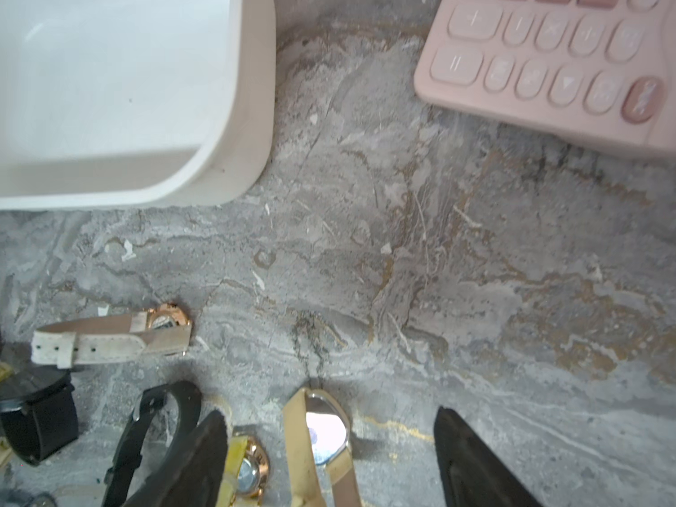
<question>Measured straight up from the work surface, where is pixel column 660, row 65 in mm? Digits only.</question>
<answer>25</answer>
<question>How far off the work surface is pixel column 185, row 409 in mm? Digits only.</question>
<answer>17</answer>
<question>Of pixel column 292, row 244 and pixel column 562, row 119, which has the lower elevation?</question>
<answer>pixel column 292, row 244</answer>
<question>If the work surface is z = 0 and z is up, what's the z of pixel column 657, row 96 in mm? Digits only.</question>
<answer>27</answer>
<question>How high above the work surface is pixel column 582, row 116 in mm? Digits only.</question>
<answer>22</answer>
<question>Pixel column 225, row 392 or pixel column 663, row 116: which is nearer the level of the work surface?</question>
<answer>pixel column 225, row 392</answer>
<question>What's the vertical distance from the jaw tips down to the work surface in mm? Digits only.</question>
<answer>80</answer>
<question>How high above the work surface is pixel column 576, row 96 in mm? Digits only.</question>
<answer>21</answer>
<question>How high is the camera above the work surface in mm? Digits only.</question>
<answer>175</answer>
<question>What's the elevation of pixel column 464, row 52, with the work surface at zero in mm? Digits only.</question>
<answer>16</answer>
